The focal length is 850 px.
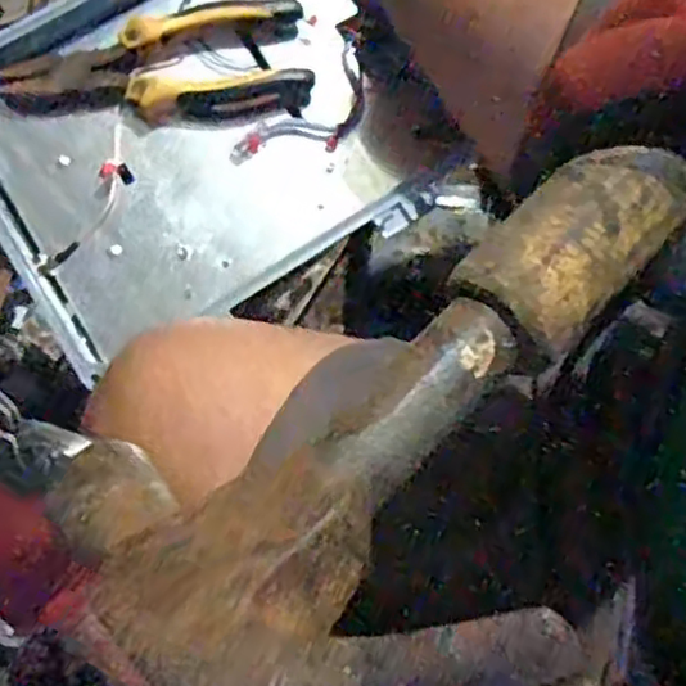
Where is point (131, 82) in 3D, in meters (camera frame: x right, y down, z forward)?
(-0.127, -0.156, 0.489)

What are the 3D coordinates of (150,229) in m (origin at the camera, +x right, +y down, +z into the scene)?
(-0.115, -0.069, 0.500)

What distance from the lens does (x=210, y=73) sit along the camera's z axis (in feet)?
1.652

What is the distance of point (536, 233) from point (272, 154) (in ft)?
1.090

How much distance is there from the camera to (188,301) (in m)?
0.497

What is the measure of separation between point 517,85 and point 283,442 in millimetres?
208

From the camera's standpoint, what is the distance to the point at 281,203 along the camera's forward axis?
1.672 feet

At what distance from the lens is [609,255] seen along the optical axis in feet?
0.668

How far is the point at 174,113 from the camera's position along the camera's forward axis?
1.635 feet

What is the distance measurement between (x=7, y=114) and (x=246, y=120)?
0.143m

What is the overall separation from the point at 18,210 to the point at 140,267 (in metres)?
0.080

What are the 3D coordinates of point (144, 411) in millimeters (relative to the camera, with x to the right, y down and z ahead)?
(-88, 29, 379)

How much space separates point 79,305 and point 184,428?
0.154m

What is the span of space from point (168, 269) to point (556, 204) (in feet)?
1.083

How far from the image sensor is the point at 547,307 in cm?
19.7

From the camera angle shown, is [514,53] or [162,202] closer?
[514,53]

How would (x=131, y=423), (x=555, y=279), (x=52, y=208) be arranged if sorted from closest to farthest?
(x=555, y=279), (x=131, y=423), (x=52, y=208)

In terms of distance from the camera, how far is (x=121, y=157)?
1.638 feet

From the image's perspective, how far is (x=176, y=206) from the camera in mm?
503

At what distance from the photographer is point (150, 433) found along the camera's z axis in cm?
36.8

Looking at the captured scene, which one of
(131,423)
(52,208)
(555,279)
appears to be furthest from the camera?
(52,208)

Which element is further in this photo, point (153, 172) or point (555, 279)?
point (153, 172)
